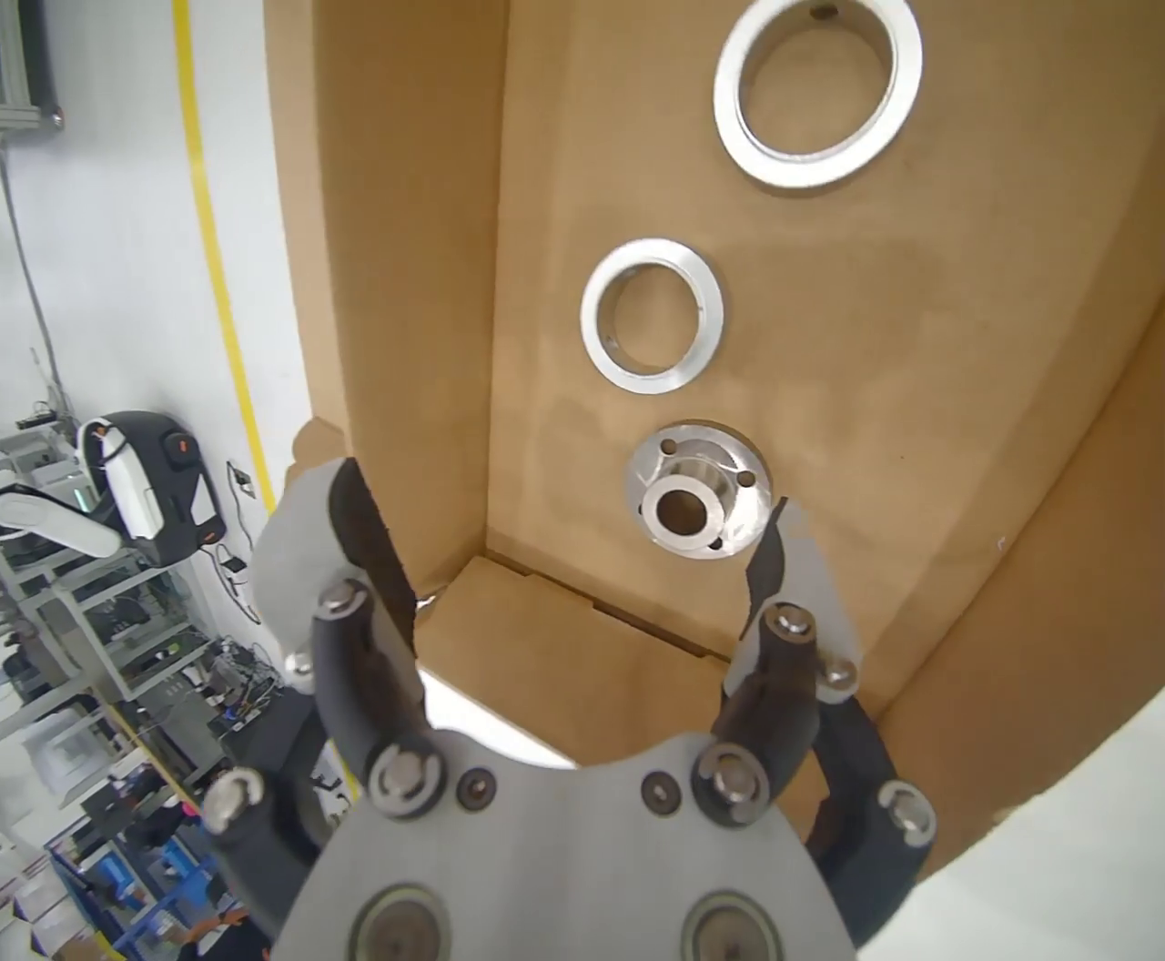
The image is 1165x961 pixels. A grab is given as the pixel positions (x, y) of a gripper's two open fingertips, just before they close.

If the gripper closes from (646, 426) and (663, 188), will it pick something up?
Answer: Yes

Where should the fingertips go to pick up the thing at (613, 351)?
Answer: [[631, 207], [673, 416]]

